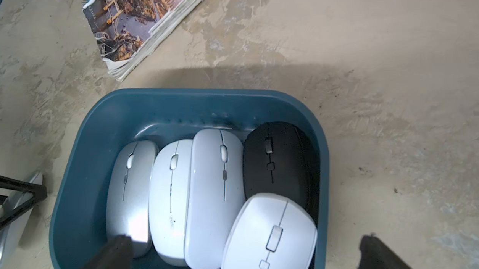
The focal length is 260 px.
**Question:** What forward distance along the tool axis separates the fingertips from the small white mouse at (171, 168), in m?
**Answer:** It's 0.141 meters.

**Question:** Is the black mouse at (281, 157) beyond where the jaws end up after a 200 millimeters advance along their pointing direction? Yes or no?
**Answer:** No

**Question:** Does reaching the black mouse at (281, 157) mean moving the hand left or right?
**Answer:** Hmm, right.

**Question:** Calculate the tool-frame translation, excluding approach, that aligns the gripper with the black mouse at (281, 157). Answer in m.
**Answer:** To center the black mouse at (281, 157) on the tool axis, the gripper moves 0.030 meters right and 0.049 meters down.

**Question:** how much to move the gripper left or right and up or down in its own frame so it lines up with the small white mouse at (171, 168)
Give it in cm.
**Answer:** Move the gripper 7.5 centimeters left and 7.8 centimeters down.

